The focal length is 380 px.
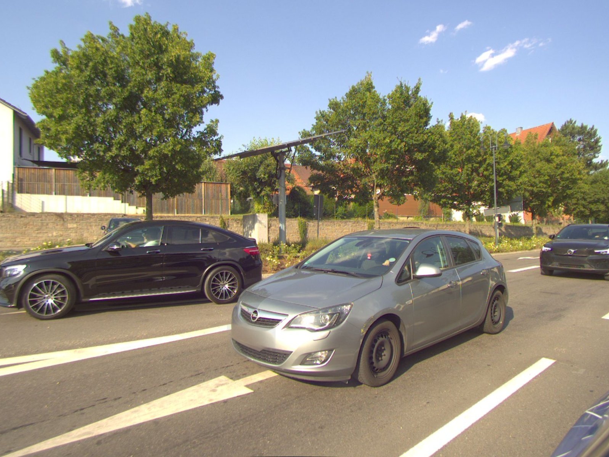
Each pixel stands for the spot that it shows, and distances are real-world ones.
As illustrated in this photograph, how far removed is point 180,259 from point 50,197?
23529 mm

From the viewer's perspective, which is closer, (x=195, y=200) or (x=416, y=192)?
(x=416, y=192)

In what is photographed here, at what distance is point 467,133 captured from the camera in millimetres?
23916

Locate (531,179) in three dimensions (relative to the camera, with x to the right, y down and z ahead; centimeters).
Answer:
(1737, -363, 2936)

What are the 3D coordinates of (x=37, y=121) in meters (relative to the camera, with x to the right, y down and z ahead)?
(-9.23, -3.55, 12.78)

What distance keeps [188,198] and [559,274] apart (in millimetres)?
23888

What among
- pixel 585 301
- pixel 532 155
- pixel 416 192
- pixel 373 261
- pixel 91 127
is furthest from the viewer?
pixel 532 155

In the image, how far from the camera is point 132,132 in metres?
11.8

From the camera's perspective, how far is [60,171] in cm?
2562

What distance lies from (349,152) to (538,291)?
10649 millimetres

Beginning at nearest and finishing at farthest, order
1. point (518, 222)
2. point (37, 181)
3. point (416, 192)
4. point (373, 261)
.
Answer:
point (373, 261), point (416, 192), point (37, 181), point (518, 222)

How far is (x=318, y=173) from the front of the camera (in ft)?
62.1

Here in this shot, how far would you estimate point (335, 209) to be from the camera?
3363 cm

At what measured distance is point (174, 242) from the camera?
8408 millimetres

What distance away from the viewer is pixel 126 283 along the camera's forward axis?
6.47 meters

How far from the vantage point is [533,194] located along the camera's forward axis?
2987 centimetres

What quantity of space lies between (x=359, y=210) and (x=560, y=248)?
23322 mm

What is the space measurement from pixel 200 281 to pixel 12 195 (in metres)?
24.1

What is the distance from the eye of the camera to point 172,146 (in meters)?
10.9

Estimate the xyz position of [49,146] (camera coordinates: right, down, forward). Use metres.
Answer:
(-7.74, -2.40, 11.23)

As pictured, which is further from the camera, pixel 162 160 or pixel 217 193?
pixel 217 193

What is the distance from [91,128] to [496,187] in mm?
24768

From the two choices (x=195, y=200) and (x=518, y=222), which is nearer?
(x=195, y=200)
